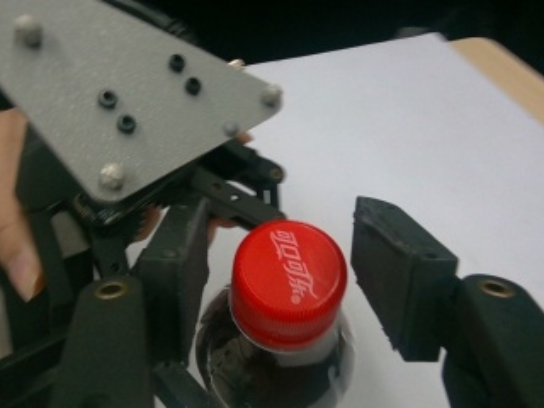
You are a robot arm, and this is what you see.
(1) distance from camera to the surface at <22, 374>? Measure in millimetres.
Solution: 59 millimetres.
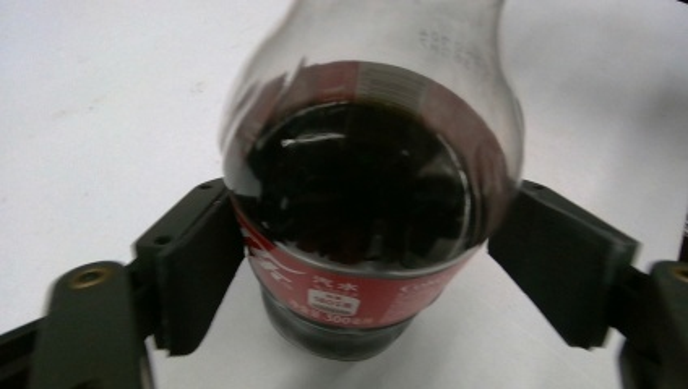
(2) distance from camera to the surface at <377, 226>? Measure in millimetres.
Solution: 71 millimetres.
